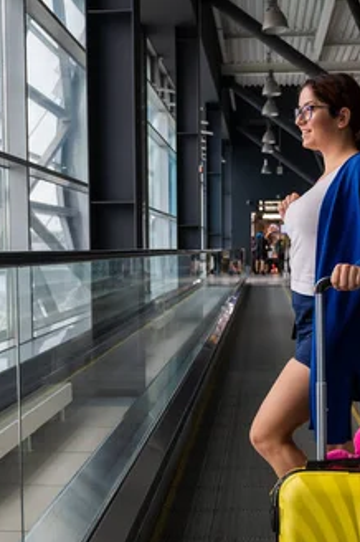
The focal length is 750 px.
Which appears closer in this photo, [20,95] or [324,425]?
[324,425]

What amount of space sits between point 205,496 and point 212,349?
4372mm

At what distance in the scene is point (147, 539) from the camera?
3.40m

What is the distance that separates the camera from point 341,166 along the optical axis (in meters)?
2.52

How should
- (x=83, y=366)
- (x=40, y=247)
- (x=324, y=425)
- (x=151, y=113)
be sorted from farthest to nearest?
(x=151, y=113)
(x=40, y=247)
(x=83, y=366)
(x=324, y=425)

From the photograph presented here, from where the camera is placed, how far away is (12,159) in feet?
29.4

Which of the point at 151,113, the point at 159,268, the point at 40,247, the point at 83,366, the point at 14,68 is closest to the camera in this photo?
the point at 83,366

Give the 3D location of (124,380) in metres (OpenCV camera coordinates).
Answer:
(-0.34, 0.68, 4.65)

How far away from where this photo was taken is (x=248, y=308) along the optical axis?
52.1ft

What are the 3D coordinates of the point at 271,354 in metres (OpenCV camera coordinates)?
(1.11, 1.01, 9.11)

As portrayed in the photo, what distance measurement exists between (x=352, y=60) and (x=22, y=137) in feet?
65.5

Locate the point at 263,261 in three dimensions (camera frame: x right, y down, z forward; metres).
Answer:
(3.97, -0.43, 35.79)

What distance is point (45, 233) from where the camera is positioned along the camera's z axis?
13064 mm

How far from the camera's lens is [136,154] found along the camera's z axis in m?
8.62

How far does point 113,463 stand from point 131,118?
17.8ft

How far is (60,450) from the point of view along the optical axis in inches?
119

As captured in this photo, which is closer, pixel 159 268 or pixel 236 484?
pixel 236 484

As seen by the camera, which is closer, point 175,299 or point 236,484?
point 236,484

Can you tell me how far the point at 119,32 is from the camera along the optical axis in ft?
28.2

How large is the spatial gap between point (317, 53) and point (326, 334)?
23.1 m

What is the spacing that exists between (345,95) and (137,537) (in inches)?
80.3

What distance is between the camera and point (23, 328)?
2.47 metres

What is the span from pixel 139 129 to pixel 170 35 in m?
9.37
